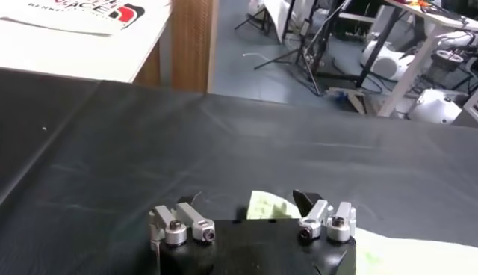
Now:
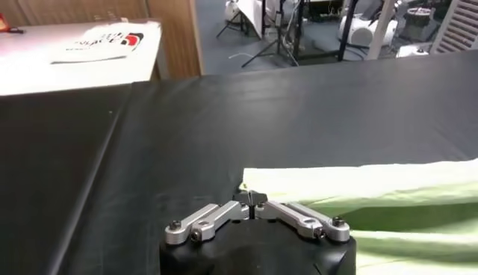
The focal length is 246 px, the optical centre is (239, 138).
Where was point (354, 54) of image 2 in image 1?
[374, 84]
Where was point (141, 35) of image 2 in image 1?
[141, 10]
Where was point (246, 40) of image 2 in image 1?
[265, 41]
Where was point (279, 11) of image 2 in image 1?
[308, 19]
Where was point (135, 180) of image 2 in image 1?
out of view
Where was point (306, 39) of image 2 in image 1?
[327, 55]
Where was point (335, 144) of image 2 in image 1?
out of view
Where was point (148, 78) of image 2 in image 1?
[129, 77]
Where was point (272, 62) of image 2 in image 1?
[288, 71]
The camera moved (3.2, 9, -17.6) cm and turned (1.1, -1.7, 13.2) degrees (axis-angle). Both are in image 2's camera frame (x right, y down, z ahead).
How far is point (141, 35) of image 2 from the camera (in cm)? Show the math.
In image 1: (141, 10)
Lens distortion: small
Corrected for the turn = (141, 10) rotated by (-1.1, 1.7, -13.2) degrees = (125, 42)
Disparity in x = 125 − 141 = -16 px
Pixels from centre = 125 − 239 = -114 px
Depth = (focal length × move right − pixels from centre × move ahead) / disparity = (246 × 3.2 − (-114) × (-17.6)) / (-16) = (787.2 − 2006.4) / (-16) = -1219.2 / (-16) = 76.2 cm
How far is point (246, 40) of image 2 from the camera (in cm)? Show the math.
In image 1: (265, 41)
Lens distortion: small
Corrected for the turn = (265, 41) rotated by (-1.1, 1.7, -13.2) degrees = (250, 42)
Disparity in x = 250 − 246 = 4 px, too small to triangulate
Estimated depth ≈ 298.2 cm
